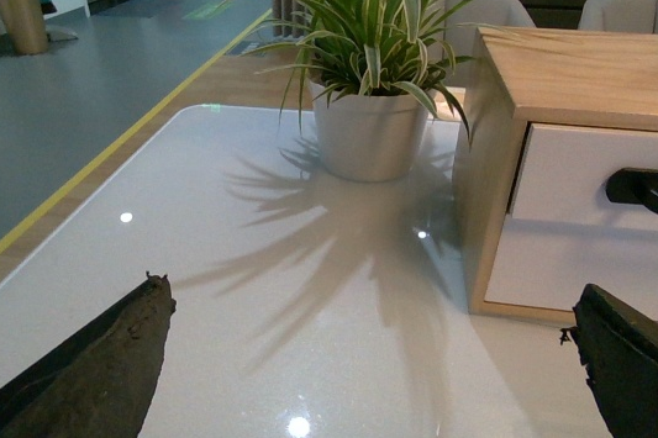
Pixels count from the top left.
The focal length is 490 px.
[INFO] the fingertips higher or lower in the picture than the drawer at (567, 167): lower
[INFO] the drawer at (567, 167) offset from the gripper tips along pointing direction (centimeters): 24.2
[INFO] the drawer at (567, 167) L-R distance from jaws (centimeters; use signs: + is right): +16.9
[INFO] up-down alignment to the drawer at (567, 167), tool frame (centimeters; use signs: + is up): -9.3
